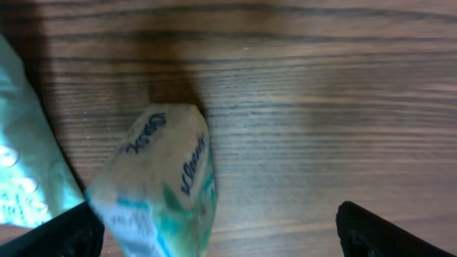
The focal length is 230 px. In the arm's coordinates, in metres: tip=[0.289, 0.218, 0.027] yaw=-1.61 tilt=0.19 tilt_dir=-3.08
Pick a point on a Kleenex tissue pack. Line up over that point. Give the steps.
Kleenex tissue pack: pixel (151, 196)
Spot straight below the gripper: (225, 157)
Gap right in the image ~ -0.020 m
Gap up in the image ~ 0.033 m (measured in the arm's xy plane; from this camera angle, the point appears below the landing spot)
Image right, in the arm's axes = (cos(yaw), sin(yaw)) = (cos(-1.61), sin(-1.61)) = (-0.039, -0.999)
Image up, in the arm's axes = (-sin(yaw), cos(yaw)) = (0.999, -0.039)
Move = gap right * image right + gap up * image up = -0.020 * (-0.039, -0.999) + 0.033 * (0.999, -0.039) = (0.034, 0.019) m
New position = tip + move = (0.289, 0.218) + (0.034, 0.019) = (0.323, 0.237) m
Distance to move = sqrt(0.034**2 + 0.019**2) = 0.039 m
Lined up to begin with (within 0.02 m)? 0.039 >= 0.02, so no
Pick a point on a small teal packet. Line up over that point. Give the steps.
Small teal packet: pixel (40, 192)
Spot straight below the gripper: (225, 157)
Gap right in the image ~ -0.083 m
Gap up in the image ~ 0.000 m
Image right, in the arm's axes = (cos(yaw), sin(yaw)) = (cos(-1.61), sin(-1.61)) = (-0.039, -0.999)
Image up, in the arm's axes = (-sin(yaw), cos(yaw)) = (0.999, -0.039)
Move = gap right * image right + gap up * image up = -0.083 * (-0.039, -0.999) + 0.000 * (0.999, -0.039) = (0.003, 0.083) m
New position = tip + move = (0.289, 0.218) + (0.003, 0.083) = (0.292, 0.301) m
Distance to move = sqrt(0.003**2 + 0.083**2) = 0.083 m
Lined up to begin with (within 0.02 m)? 0.083 >= 0.02, so no
